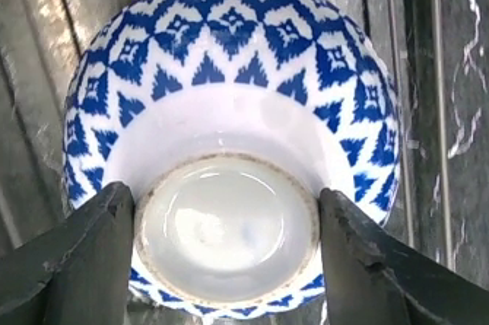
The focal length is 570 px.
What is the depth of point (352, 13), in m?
0.216
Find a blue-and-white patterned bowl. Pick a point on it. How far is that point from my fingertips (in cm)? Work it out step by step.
Where the fingertips would meet: at (231, 198), depth ≈ 14.9 cm
Blue-and-white patterned bowl: at (225, 67), depth ≈ 14.7 cm
Forward = object depth - fingertip depth = 14.7 - 14.9 = -0.2 cm
Right of the fingertips ≈ -0.1 cm
Down from the fingertips ≈ -3.4 cm
Total distance = √(forward² + right² + down²) = √((-0.2)² + (-0.1)² + (-3.4)²) = 3.4 cm
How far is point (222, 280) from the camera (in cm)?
14.2
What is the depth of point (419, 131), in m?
0.236
